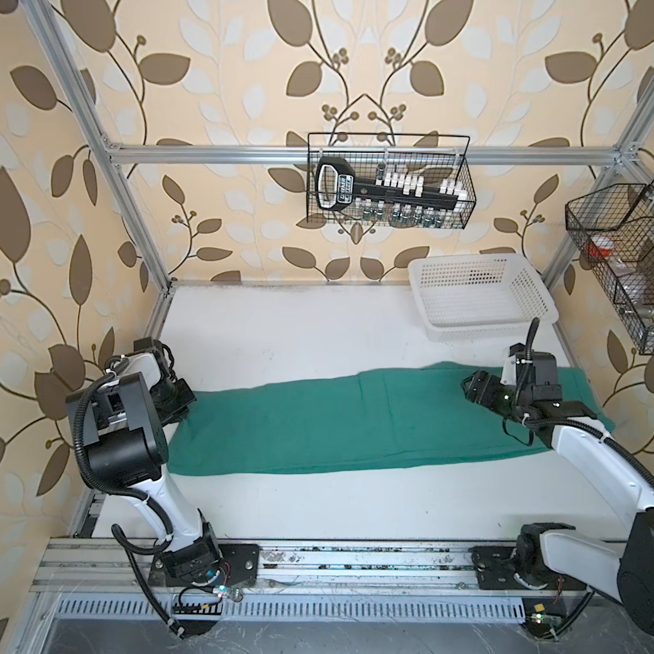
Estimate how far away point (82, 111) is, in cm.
84.6
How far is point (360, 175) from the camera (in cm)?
86.4
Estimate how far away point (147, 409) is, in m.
0.523
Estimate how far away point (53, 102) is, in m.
0.797
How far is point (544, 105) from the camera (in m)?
0.860
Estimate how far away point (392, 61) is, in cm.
80.3
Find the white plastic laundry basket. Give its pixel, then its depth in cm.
(491, 295), 119.8 cm
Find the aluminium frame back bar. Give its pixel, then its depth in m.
(119, 155), 0.927 m
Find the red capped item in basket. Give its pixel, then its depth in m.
(600, 243), 0.890 m
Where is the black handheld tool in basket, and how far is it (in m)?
(338, 186), 0.862 m
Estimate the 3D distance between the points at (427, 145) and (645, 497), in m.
0.786
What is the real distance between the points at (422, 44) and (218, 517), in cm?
103.9
